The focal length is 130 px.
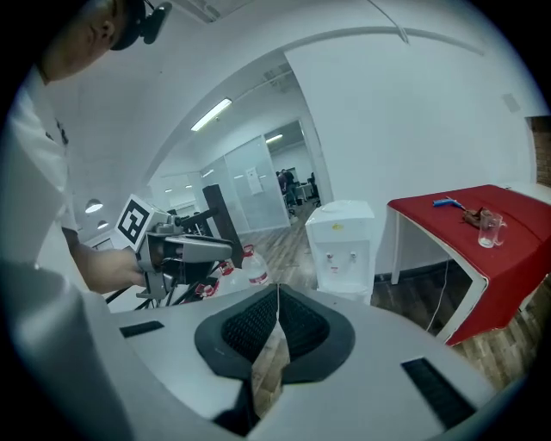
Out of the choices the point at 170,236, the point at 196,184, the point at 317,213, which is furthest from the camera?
the point at 196,184

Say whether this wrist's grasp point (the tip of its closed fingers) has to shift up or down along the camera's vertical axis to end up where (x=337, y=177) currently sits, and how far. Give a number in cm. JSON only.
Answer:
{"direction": "up", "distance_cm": 35.6}

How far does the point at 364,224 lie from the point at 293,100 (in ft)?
10.200

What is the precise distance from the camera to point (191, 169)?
341.9cm

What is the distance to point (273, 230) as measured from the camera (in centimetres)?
331.3

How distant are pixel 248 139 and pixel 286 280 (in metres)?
3.090

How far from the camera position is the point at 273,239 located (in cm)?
276.4

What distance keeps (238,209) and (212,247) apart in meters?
3.651

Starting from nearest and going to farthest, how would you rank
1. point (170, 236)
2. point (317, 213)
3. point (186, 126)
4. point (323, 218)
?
point (170, 236), point (323, 218), point (317, 213), point (186, 126)

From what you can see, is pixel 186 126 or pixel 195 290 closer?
pixel 195 290

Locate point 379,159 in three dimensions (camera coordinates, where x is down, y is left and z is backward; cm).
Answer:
(-40.5, -68.1, -67.7)

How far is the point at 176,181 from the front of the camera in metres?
3.160

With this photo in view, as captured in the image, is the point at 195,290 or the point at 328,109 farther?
the point at 195,290

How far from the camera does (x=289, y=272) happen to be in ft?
5.126

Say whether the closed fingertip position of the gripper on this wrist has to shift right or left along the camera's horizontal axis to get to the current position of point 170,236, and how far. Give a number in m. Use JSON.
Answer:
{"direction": "left", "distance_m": 0.157}

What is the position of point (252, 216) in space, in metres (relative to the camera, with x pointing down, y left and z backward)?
(-0.121, 0.658, -3.585)

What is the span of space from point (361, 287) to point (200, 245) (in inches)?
29.36

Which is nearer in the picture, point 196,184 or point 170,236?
point 170,236

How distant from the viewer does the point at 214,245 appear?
179mm

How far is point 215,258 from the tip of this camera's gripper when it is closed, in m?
0.113

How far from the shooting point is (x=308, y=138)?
7.815 ft

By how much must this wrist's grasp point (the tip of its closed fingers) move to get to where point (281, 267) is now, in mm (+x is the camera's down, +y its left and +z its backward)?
(584, -74, -1606)

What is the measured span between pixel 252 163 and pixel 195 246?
3.248 m

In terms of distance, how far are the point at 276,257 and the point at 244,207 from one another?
206.9cm

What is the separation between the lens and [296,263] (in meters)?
1.702

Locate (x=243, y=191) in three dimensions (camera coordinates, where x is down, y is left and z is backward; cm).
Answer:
(-79.4, 89.3, -340.3)

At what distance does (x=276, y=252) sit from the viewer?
2150mm
